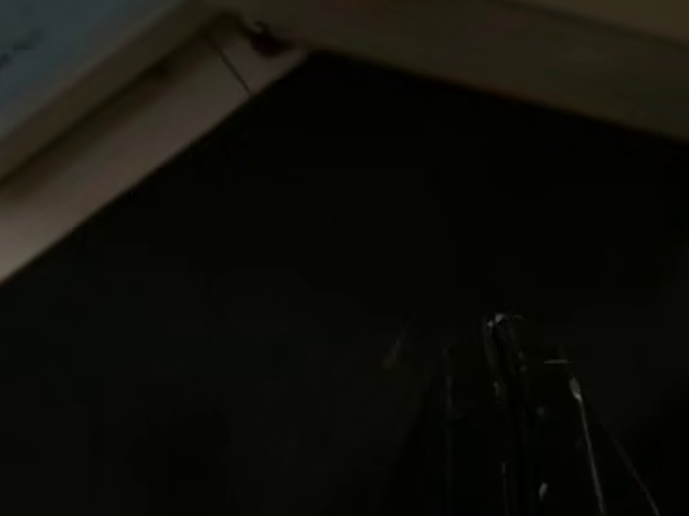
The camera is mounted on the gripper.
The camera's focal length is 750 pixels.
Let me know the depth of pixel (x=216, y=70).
0.682 m.
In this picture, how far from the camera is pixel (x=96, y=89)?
0.649 m.
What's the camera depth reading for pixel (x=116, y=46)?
0.623 m.
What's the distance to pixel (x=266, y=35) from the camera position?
0.670 m.
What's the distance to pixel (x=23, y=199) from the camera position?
0.683 m.
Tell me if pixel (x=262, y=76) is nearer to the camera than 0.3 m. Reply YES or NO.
NO.
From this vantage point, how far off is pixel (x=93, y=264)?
0.676 m.
